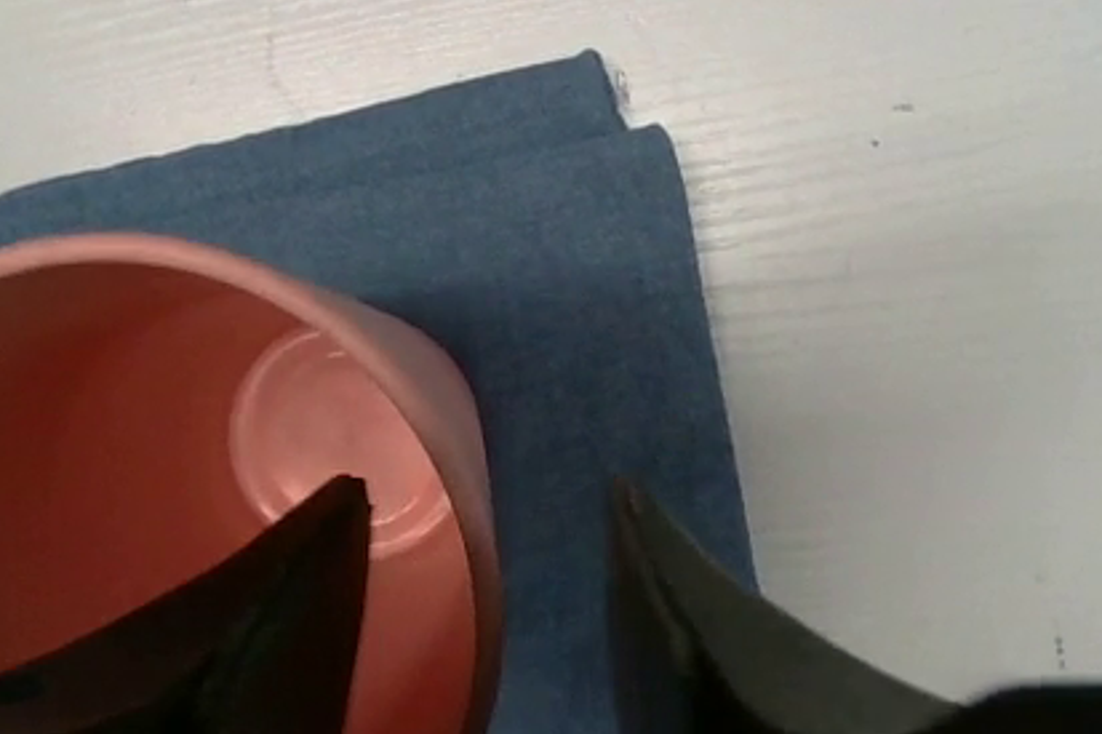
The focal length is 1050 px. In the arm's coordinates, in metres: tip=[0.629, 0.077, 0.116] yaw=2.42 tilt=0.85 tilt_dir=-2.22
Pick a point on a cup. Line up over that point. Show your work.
Cup: at (22, 452)
Spot straight below the gripper: (484, 503)
Gap right in the picture ≈ -0.069 m
Gap up in the picture ≈ 0.006 m
Picture right, in the arm's axes = (cos(yaw), sin(yaw)) = (cos(2.42), sin(2.42)) = (-0.751, 0.661)
Picture up, in the arm's axes = (-sin(yaw), cos(yaw)) = (-0.661, -0.751)
Move = gap right × picture right + gap up × picture up = -0.069 × (-0.751, 0.661) + 0.006 × (-0.661, -0.751) = (0.048, -0.050) m
New position = tip + move = (0.629, 0.077) + (0.048, -0.050) = (0.677, 0.027) m
Distance to move = √(0.048² + (-0.050)²) = 0.069 m
Already lined up (within 0.02 m)? 0.069 ≥ 0.02, so no
